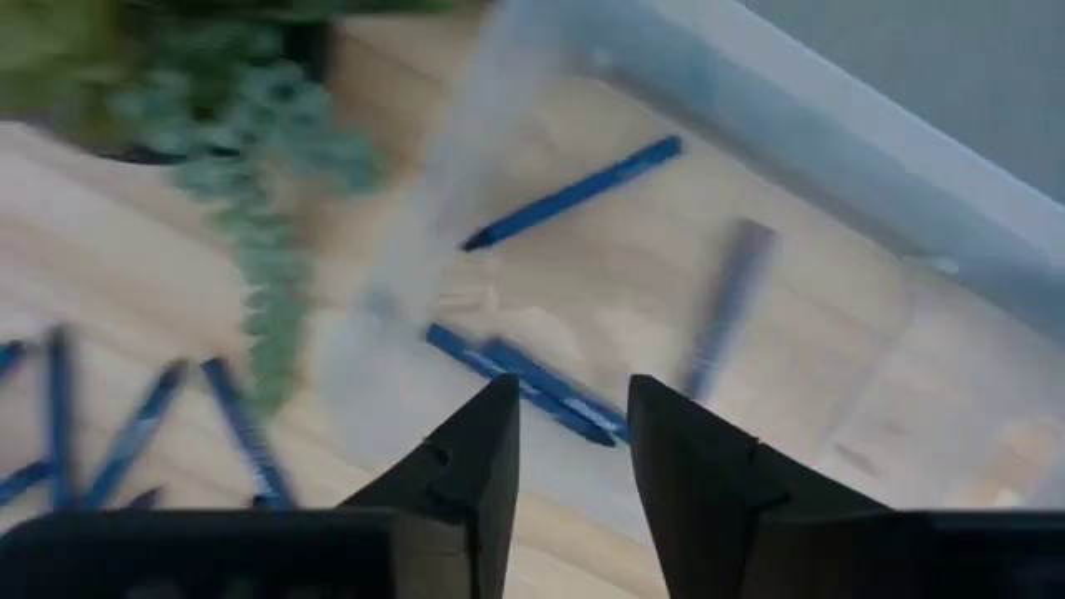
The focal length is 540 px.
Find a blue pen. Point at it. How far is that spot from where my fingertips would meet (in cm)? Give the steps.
Where the fingertips would meet: pixel (580, 394), depth ≈ 10.9 cm
Blue pen: pixel (616, 175), depth ≈ 20.4 cm
Ahead = object depth - fingertip depth = 20.4 - 10.9 = 9.5 cm
Right of the fingertips ≈ 2.3 cm
Down from the fingertips ≈ -6.6 cm
Straight-line distance = √(ahead² + right² + down²) = √(9.5² + 2.3² + (-6.6)²) = 11.8 cm
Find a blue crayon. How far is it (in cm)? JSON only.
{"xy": [142, 425], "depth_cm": 21.9}
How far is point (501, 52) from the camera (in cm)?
19.7
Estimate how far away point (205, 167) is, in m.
0.15
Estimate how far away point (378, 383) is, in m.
0.22
